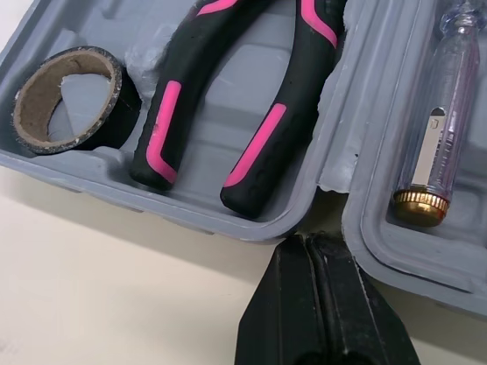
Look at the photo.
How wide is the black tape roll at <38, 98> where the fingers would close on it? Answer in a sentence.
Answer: A grasp on the black tape roll at <38, 98> requires a jaw opening of about 4.1 centimetres.
